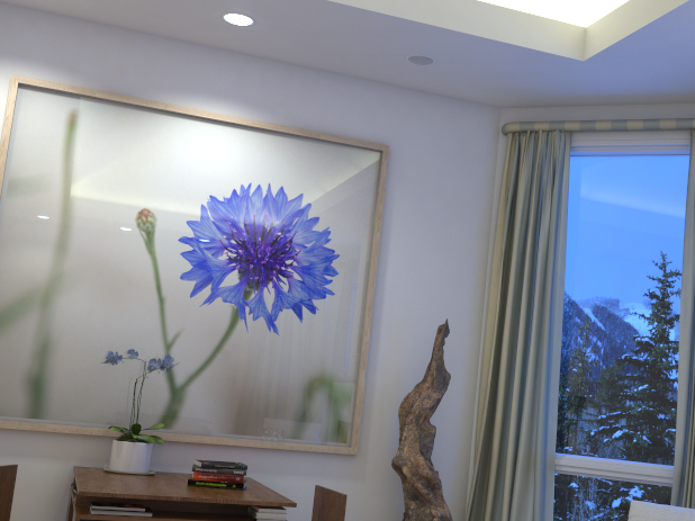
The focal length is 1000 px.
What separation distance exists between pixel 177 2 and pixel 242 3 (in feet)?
0.92

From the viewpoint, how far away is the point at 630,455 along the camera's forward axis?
14.7 ft

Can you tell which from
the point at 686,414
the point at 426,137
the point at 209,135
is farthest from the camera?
the point at 426,137

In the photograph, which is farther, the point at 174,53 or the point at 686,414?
the point at 174,53

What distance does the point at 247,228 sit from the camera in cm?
456

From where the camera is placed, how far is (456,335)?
15.7ft

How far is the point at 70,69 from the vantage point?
443 cm

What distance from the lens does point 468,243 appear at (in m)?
4.86

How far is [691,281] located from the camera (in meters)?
4.37

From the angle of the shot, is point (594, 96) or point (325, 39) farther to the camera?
point (594, 96)

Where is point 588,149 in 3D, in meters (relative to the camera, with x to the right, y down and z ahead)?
(1.17, -0.54, 4.75)

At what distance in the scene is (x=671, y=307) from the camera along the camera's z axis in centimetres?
450

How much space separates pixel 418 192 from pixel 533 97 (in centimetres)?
72

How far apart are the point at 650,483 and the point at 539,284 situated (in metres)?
1.04

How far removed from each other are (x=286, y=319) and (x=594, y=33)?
1.85 m

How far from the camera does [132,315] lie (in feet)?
14.4

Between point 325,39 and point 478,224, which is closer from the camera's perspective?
point 325,39

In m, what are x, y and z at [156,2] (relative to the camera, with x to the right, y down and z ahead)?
(-0.77, -1.05, 4.15)

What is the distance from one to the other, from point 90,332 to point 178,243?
1.73 ft

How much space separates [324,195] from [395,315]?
657 millimetres

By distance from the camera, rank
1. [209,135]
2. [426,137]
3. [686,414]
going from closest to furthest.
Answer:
[686,414] → [209,135] → [426,137]

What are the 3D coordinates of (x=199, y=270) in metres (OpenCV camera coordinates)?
(-0.65, 0.05, 4.48)

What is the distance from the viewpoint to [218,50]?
4612mm
